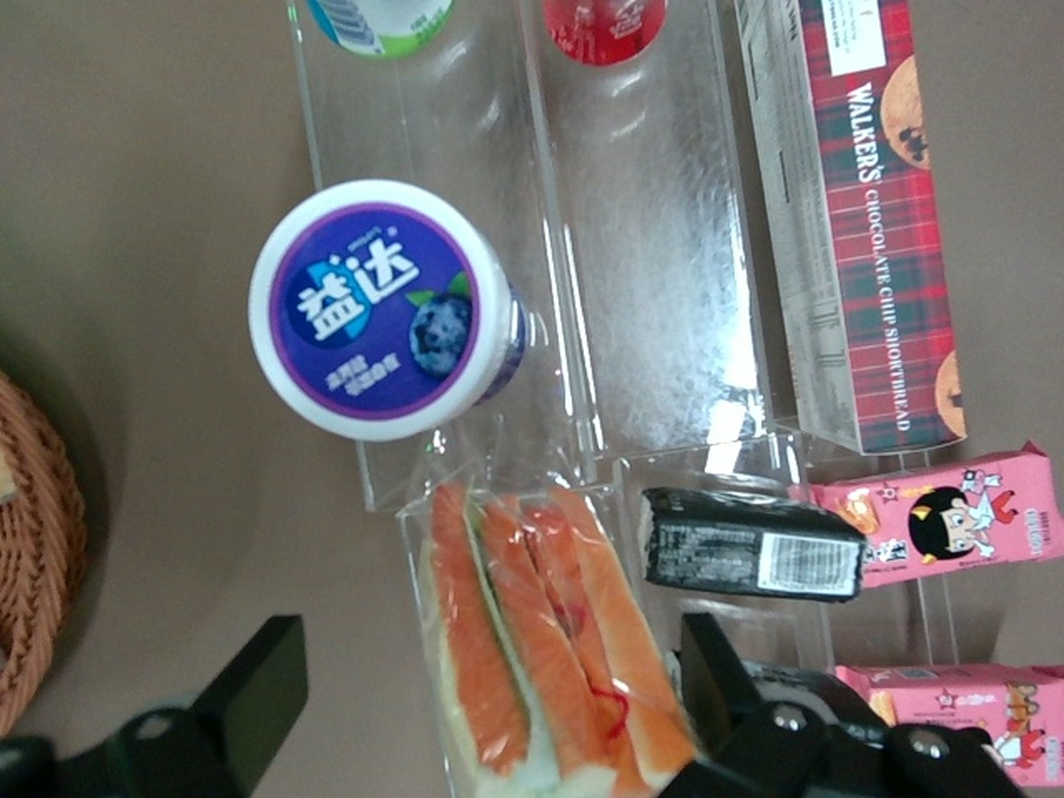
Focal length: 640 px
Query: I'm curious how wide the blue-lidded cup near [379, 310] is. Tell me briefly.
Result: Probably around 0.054m.
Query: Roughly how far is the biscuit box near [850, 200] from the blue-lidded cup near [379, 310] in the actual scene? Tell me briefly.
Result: approx 0.197m
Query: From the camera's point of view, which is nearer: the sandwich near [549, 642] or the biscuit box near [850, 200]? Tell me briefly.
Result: The sandwich is in front.
